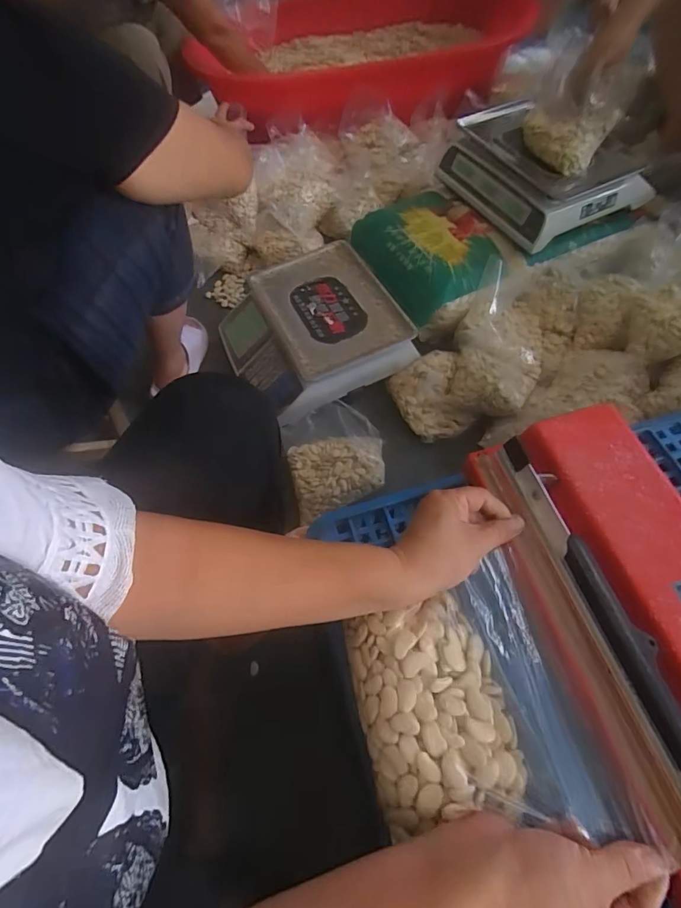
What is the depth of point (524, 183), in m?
0.880
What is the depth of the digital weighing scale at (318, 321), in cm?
92.8
